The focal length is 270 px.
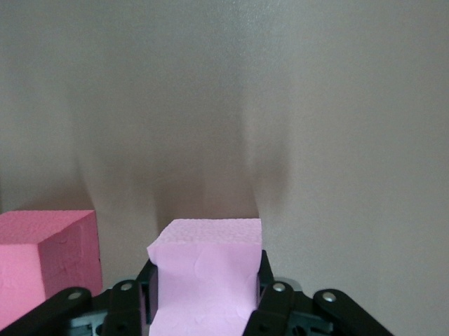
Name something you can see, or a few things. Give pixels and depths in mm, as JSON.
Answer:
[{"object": "pink block", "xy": [203, 279], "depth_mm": 134}]

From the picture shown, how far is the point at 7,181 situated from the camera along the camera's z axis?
185 millimetres

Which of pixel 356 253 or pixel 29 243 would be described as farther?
pixel 356 253

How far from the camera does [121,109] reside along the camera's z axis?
0.179 metres

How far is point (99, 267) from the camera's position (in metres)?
0.191

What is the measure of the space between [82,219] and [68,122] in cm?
6.5

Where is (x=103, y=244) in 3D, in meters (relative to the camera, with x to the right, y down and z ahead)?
(-0.087, 0.052, 0.191)

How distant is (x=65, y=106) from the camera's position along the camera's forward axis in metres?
0.178

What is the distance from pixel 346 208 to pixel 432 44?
12.0cm

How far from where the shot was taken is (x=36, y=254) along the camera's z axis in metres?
0.132

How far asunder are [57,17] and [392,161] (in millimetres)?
239

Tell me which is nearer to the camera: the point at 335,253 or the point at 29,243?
the point at 29,243

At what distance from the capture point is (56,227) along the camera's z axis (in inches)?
6.14

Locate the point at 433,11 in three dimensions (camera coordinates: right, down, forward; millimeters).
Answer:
(132, -102, 172)

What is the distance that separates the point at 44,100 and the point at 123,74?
5.5 centimetres

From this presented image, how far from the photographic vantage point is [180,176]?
18.4 centimetres

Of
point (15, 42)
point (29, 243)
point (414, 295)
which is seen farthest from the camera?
point (414, 295)

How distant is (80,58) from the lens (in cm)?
17.5
